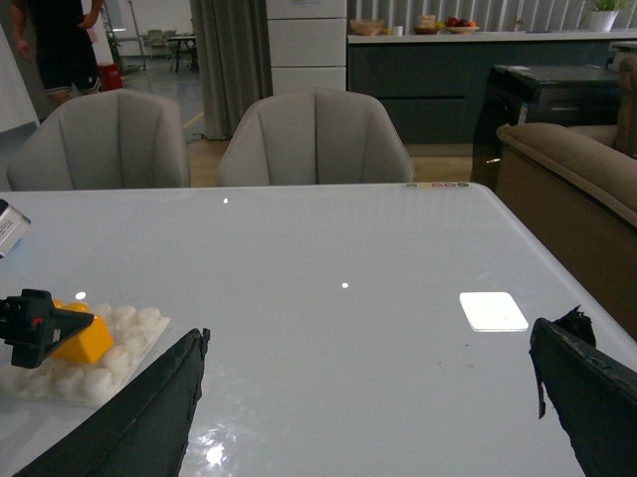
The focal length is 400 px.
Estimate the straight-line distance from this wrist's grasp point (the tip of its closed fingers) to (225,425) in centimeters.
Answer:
32.6

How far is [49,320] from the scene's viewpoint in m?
0.33

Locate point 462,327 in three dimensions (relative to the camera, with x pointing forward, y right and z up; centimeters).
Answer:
(48.7, 17.7, -10.4)

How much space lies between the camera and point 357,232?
0.70 metres

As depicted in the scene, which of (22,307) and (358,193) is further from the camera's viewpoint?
(358,193)

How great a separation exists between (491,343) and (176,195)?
66.9 centimetres

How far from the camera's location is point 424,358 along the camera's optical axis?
445 millimetres

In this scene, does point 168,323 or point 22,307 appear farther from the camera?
point 168,323

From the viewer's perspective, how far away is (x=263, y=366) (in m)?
0.44

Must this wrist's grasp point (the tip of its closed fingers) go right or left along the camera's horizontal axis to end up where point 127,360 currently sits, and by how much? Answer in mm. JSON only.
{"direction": "left", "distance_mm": 201}

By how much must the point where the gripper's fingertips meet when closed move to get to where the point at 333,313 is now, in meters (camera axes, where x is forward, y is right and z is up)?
(0.412, 0.012, -0.068)

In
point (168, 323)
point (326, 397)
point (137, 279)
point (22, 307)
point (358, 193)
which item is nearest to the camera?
point (22, 307)

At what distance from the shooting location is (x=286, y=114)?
933mm

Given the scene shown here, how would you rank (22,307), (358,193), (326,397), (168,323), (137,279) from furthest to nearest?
(358,193) > (137,279) > (168,323) > (326,397) > (22,307)

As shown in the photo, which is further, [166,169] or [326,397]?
[166,169]

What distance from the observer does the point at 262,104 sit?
0.93 m

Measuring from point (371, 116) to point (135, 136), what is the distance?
574mm

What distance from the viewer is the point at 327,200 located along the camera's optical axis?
0.81 m

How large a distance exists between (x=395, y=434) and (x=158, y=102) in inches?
35.16

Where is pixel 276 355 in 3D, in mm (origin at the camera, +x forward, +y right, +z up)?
(450, -49, -127)

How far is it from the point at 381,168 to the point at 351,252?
14.78 inches

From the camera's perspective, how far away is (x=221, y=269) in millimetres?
606

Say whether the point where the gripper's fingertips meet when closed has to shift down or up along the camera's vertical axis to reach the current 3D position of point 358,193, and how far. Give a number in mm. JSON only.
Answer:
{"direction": "up", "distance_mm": 128}

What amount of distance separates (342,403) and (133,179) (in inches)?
33.41

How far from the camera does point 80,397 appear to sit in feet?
1.21

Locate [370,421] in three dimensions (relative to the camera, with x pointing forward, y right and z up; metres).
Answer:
(0.378, 0.050, -0.171)

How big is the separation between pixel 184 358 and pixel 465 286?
0.53m
